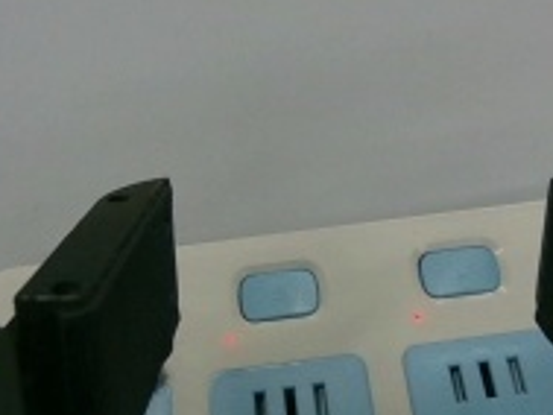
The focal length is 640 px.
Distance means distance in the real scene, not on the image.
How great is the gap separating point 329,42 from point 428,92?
0.04m

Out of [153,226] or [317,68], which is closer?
[153,226]

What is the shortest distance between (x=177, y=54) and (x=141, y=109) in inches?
1.01

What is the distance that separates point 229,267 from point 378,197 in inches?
2.38

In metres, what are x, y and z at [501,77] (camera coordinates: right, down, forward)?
(0.076, -0.044, 0.209)

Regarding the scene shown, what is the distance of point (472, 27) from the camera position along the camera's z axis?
22.0cm

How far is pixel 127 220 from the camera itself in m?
0.09

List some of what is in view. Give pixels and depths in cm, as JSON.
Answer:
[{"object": "strip", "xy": [375, 410], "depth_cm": 13.4}]

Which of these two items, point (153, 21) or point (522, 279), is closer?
point (522, 279)

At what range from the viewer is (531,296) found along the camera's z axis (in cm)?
14.2

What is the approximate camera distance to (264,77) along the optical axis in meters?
0.22

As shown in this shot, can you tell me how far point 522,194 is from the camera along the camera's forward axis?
0.19 meters

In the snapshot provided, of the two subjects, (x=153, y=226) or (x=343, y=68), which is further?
(x=343, y=68)

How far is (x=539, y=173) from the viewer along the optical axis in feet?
0.63

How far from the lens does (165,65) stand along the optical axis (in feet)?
0.72

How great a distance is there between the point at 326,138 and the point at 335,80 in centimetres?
2.4

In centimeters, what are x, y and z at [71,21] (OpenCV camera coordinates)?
(-7.5, -6.8, 23.4)

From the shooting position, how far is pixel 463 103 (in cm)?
20.5
